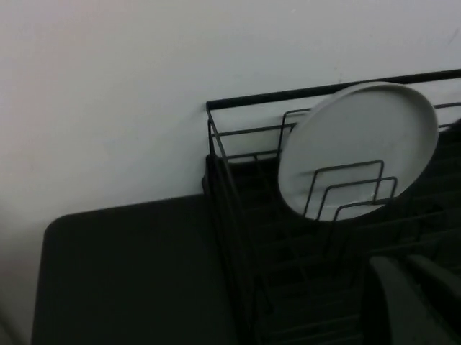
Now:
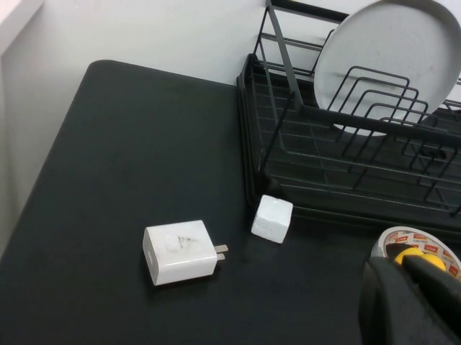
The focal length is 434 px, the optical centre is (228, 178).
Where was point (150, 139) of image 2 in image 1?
[127, 320]
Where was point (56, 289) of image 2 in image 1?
out of view
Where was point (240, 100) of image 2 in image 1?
[212, 217]
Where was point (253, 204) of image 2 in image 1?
out of view
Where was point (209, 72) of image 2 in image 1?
[172, 184]
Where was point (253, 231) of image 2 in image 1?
out of view
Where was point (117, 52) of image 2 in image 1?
[70, 199]
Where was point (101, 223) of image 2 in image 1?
out of view
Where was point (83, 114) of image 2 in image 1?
[50, 313]
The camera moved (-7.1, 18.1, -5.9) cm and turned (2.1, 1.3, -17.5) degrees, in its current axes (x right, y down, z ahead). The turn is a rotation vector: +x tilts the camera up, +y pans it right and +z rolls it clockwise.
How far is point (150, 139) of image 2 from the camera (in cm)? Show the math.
In image 1: (127, 320)
Lens distortion: small
Corrected for the turn = (127, 320) rotated by (-2.1, -1.3, 17.5) degrees = (74, 299)
Shift in y = 299 - 139 = 160 px
Pixels from centre = 299 - 178 = 121 px
Depth = (focal length * move down - pixels from centre * move ahead) / shift = (434 * 18.1 - 121 * (-5.9)) / 160 = (7855.4 - (-713.9)) / 160 = 8569.3 / 160 = 53.6 cm
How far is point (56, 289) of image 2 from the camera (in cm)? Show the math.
In image 1: out of view, so can't triangulate
Depth ≈ 34.9 cm
